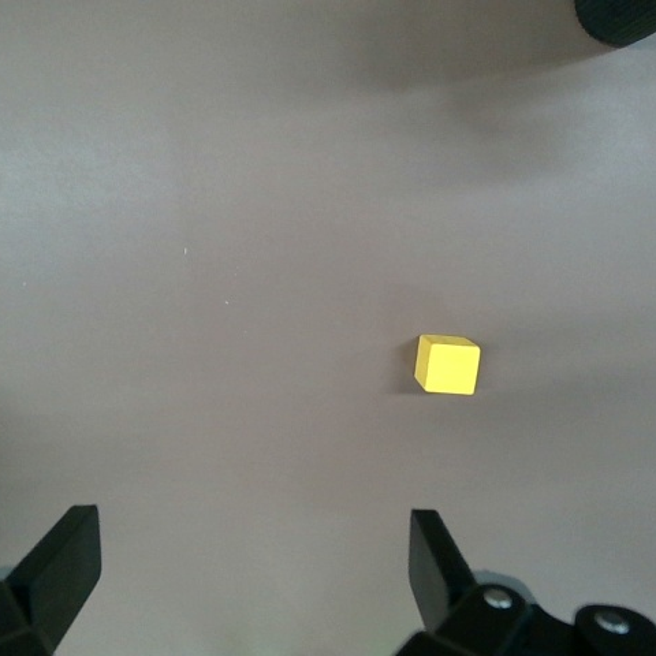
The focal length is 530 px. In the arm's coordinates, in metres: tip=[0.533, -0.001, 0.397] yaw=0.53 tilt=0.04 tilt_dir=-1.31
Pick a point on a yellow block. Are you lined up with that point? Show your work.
Yellow block: pixel (447, 361)
Spot straight below the gripper: (285, 326)
Gap right in the picture ≈ 0.159 m
Gap up in the picture ≈ -0.028 m
Picture right, in the arm's axes = (cos(yaw), sin(yaw)) = (cos(0.53), sin(0.53)) = (0.863, 0.506)
Picture up, in the arm's axes = (-sin(yaw), cos(yaw)) = (-0.506, 0.863)
Move = gap right * picture right + gap up * picture up = 0.159 * (0.863, 0.506) + (-0.028) * (-0.506, 0.863) = (0.151, 0.056) m
New position = tip + move = (0.533, -0.001) + (0.151, 0.056) = (0.684, 0.055) m
Length of the move = sqrt(0.151^2 + 0.056^2) = 0.161 m
Lined up (within 0.02 m)? 0.161 >= 0.02, so no
